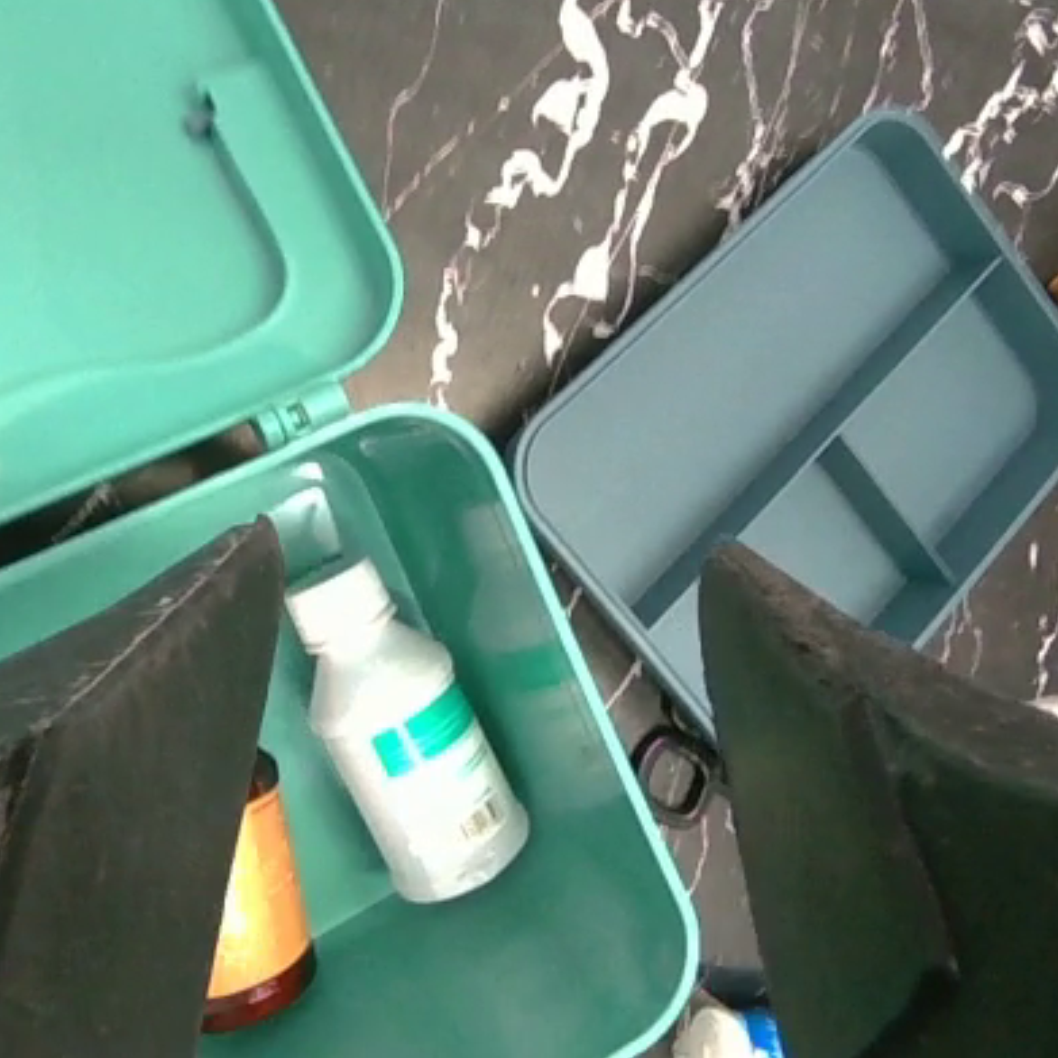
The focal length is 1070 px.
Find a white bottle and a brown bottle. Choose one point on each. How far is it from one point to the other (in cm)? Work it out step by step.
White bottle: at (393, 718), depth ≈ 30.1 cm
Brown bottle: at (261, 970), depth ≈ 28.6 cm
Difference in the image plane ≈ 7.4 cm
Depth difference = 30.1 − 28.6 = 1.5 cm
Total distance = √(difference in the image plane² + depth difference²) = √(7.4² + 1.5²) = 7.6 cm
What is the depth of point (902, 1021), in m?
0.076
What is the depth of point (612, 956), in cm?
26.1
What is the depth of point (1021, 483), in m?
0.410
